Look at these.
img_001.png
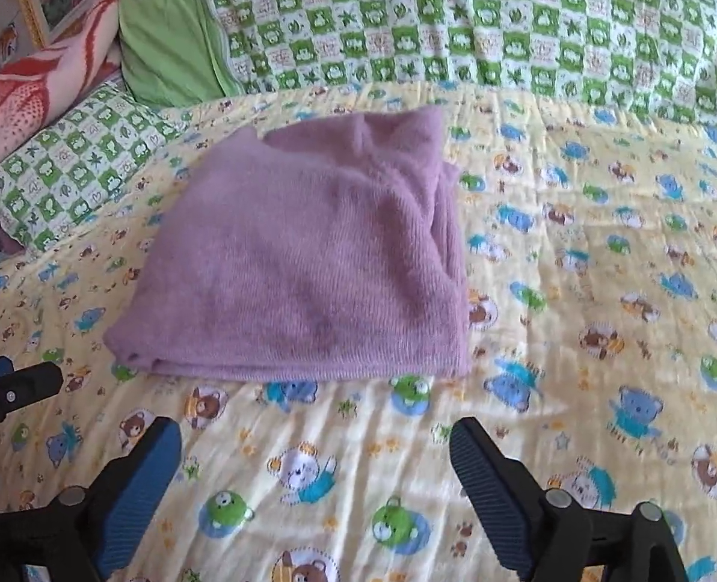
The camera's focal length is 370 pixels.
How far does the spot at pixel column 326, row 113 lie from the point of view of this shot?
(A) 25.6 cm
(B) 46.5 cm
(B)
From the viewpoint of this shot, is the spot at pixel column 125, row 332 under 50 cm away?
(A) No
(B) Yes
(B)
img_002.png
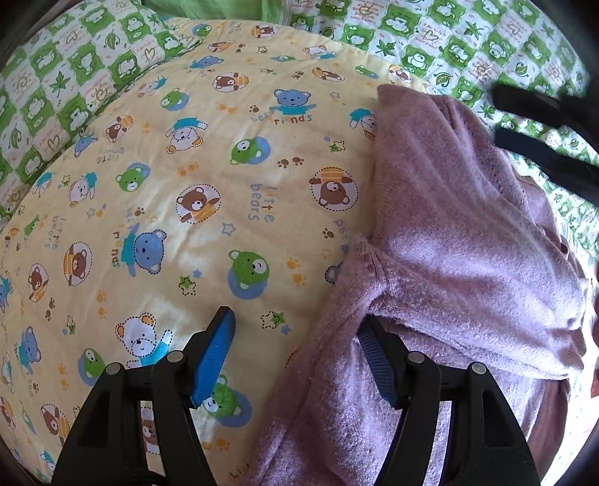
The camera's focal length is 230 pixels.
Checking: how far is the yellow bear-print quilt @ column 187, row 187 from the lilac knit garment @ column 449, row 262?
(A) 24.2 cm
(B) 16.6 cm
(B)
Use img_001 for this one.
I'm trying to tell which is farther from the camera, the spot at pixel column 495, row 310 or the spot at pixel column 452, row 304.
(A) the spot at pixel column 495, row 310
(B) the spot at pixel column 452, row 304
(A)
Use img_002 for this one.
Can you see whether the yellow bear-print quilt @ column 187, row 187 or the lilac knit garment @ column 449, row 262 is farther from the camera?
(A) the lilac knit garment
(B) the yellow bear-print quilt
(B)
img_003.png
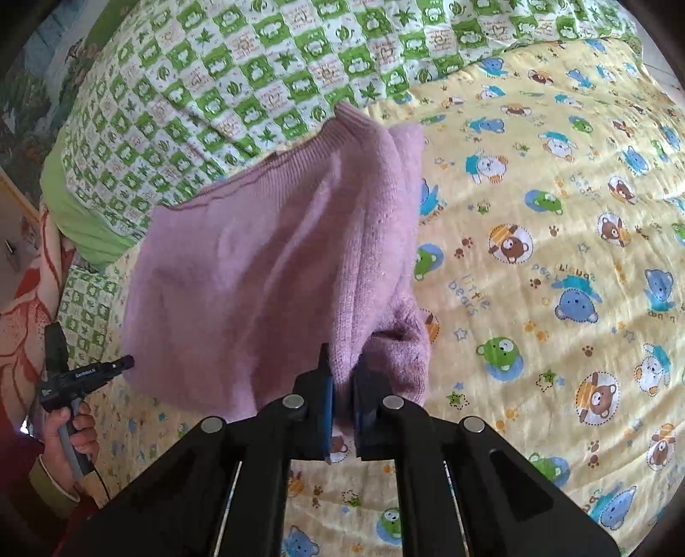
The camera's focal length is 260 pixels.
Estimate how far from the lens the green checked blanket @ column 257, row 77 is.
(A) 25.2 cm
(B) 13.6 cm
(A)
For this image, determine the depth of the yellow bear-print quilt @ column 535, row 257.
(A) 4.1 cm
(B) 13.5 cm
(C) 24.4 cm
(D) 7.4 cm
(B)
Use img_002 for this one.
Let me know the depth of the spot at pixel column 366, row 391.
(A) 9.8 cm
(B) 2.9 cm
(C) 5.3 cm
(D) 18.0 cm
(A)
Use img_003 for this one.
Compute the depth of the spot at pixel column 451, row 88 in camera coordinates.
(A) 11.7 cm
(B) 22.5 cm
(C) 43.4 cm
(B)
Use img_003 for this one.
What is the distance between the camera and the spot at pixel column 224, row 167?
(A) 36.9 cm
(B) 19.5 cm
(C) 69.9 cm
(A)
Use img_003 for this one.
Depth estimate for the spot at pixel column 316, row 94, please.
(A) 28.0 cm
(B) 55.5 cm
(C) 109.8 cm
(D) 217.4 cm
(A)
